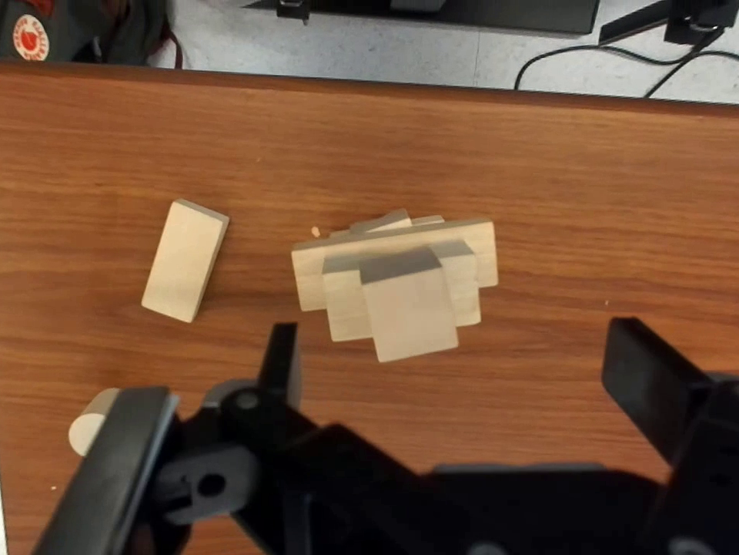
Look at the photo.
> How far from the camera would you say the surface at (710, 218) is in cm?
About 30.1 centimeters.
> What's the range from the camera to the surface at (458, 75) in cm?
About 97.4 centimeters.
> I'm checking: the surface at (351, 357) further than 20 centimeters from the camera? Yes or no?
Yes.
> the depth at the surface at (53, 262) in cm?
About 30.4 centimeters.
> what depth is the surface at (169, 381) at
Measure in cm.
About 32.3 centimeters.
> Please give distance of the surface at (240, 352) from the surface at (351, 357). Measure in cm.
About 6.3 centimeters.
